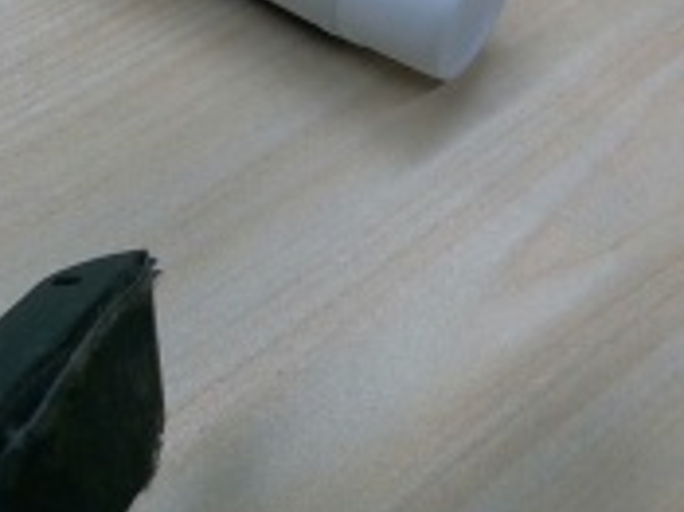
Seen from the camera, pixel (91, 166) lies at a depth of 142 millimetres.
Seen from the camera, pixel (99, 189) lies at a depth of 140 millimetres.
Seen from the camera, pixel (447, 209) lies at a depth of 137 millimetres.
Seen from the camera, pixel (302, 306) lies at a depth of 130 millimetres.
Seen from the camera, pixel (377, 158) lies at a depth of 142 millimetres.
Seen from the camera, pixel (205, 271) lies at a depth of 133 millimetres.
